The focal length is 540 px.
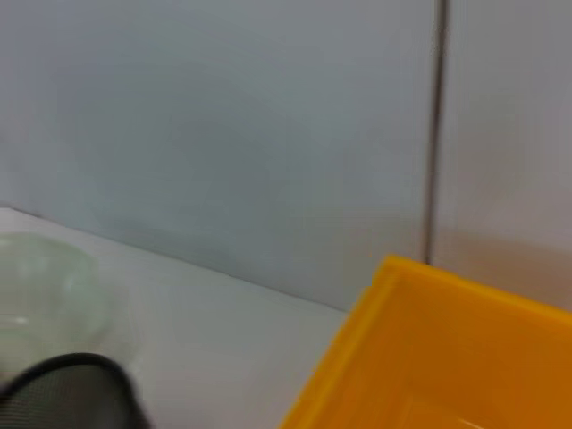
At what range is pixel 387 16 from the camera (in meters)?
0.274

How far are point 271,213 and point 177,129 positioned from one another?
0.300 feet

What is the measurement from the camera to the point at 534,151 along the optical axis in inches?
11.40

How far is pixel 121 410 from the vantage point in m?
0.275

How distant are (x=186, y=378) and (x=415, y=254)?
7.50 inches

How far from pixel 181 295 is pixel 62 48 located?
215 mm

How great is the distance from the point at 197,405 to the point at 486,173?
24.9cm

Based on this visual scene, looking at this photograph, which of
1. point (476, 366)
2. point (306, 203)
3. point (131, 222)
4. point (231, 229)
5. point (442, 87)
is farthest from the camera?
point (131, 222)

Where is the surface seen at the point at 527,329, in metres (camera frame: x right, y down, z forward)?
(0.129, 0.062, 0.298)

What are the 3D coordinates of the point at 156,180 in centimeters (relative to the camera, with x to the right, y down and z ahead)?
(-11.0, -2.8, 44.0)

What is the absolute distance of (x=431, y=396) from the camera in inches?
14.35

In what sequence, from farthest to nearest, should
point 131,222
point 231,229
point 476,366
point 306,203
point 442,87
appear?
point 131,222
point 231,229
point 306,203
point 476,366
point 442,87

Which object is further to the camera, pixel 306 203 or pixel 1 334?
pixel 1 334

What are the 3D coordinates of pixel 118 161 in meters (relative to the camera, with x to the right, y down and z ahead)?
(-0.142, -0.045, 0.446)

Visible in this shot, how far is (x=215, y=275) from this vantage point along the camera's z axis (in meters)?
0.483

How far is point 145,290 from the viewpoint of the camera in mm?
478

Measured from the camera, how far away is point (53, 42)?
39.0 cm

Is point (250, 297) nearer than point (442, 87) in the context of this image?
No

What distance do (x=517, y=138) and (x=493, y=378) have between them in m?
0.145

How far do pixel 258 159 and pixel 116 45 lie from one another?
120 mm

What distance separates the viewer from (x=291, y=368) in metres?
0.401

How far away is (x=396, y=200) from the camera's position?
346 mm

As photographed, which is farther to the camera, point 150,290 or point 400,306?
point 150,290
